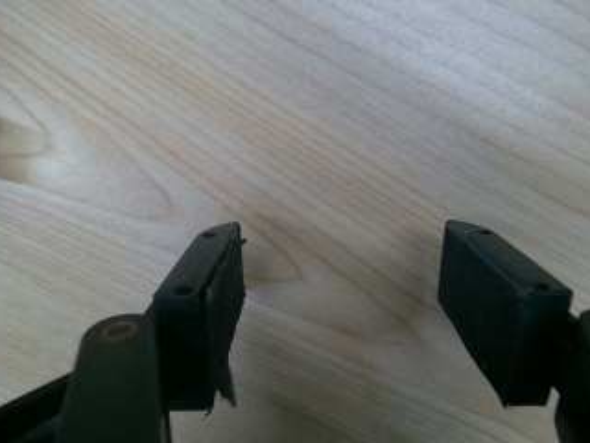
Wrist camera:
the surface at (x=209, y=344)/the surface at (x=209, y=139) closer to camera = surface at (x=209, y=344)
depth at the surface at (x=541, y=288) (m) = 0.065
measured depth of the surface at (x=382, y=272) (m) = 0.113
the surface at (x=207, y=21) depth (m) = 0.105
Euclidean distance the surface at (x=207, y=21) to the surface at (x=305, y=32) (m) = 0.026
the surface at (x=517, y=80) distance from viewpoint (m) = 0.105
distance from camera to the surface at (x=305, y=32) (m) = 0.105
